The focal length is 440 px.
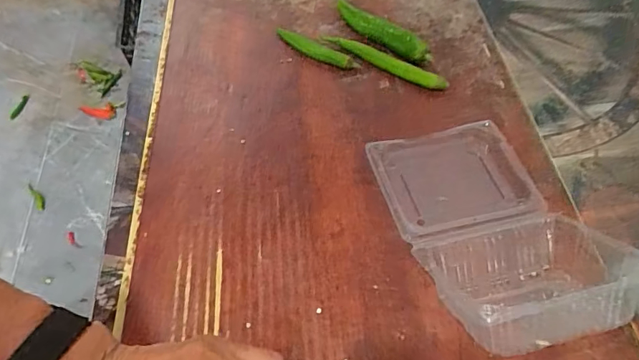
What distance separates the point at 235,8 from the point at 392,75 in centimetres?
23.4

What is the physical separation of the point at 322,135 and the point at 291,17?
0.672ft

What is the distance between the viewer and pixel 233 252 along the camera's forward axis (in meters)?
0.381

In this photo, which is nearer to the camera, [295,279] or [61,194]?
[295,279]

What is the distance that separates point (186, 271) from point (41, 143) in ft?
4.254

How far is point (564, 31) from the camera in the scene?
592 mm

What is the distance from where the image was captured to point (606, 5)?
0.626 meters

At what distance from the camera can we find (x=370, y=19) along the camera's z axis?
541mm

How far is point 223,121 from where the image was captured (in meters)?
0.475

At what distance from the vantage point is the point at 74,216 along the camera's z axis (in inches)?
49.35

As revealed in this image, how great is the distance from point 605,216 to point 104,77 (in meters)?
1.585

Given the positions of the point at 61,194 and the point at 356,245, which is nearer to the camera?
the point at 356,245

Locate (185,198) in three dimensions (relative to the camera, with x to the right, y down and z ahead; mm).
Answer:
(-128, 17, 420)

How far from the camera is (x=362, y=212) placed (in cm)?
40.9

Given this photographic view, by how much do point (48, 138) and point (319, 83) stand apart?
1.239 meters

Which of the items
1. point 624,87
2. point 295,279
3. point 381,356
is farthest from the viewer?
point 624,87

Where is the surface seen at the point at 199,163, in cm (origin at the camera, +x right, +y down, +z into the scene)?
(-12.1, -1.7, 44.6)

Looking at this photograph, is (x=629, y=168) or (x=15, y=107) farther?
(x=15, y=107)

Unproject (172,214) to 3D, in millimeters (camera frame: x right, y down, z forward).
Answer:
(-137, 32, 411)

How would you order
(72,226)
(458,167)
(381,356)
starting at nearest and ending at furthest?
1. (381,356)
2. (458,167)
3. (72,226)

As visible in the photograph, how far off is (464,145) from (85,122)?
137.8 cm

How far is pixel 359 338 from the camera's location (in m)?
0.340

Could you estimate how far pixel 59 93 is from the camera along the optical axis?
59.31 inches
